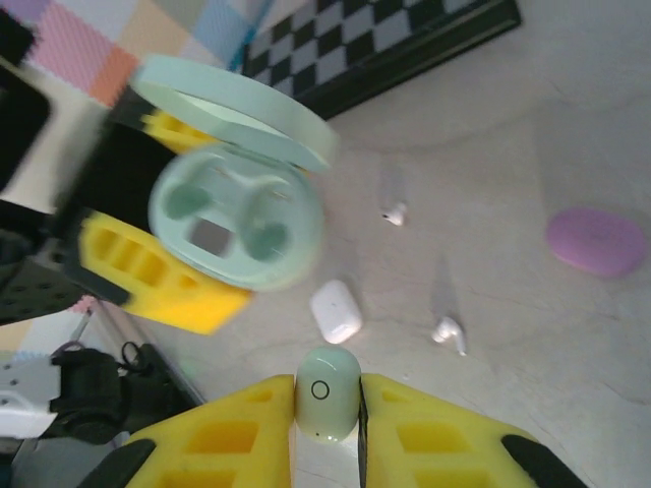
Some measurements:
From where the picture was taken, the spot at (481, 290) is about 33.1 cm away.
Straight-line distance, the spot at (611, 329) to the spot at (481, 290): 9.1 cm.
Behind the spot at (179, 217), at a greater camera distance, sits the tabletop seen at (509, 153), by 22.8 cm.
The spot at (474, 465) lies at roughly 5.7 cm from the camera.
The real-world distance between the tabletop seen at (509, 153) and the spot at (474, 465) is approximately 35.1 cm.
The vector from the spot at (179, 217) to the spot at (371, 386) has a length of 8.1 cm.
